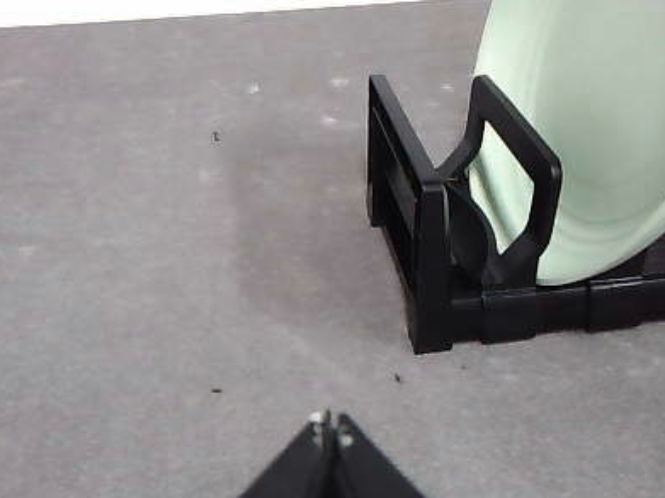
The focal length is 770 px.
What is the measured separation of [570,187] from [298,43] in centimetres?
37.2

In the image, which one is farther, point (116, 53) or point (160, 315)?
point (116, 53)

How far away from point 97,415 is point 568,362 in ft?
0.621

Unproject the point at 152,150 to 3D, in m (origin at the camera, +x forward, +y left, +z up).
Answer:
(0.496, 0.115, 0.063)

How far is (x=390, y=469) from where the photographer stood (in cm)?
10.6

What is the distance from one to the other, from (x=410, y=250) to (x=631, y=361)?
0.330 feet

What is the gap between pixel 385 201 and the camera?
1.290 feet

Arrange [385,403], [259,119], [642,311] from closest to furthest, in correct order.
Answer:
[385,403] → [642,311] → [259,119]

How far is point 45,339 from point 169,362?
5.9cm

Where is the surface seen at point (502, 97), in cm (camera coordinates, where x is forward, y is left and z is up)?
(35.6, -7.7, 6.9)

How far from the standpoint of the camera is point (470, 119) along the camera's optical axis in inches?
15.53

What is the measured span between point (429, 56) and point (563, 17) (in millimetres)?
247

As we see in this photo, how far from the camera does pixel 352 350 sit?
0.326m

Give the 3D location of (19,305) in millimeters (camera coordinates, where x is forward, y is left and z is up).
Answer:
(357, 145, -26)

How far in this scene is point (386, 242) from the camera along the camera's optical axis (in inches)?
15.63

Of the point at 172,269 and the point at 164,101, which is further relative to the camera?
the point at 164,101

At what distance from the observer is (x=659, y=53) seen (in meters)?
0.311

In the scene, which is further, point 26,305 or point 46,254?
point 46,254

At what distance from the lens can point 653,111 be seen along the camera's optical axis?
0.307 meters

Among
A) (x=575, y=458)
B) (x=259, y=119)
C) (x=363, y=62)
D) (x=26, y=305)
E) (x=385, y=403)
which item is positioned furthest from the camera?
(x=363, y=62)

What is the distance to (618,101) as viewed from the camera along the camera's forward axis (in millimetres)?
332

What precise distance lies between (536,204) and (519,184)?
7.5 centimetres

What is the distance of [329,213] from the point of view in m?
0.424
